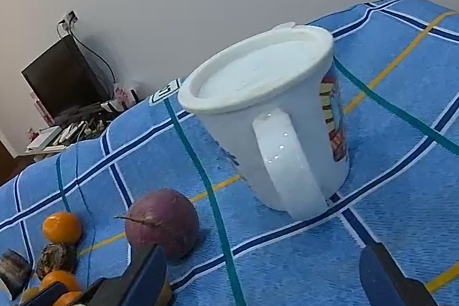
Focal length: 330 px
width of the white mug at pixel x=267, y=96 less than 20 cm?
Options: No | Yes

Yes

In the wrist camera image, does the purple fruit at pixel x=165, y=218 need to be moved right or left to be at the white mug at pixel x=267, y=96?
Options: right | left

right

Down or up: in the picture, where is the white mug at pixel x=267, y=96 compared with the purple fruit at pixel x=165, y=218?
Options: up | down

up

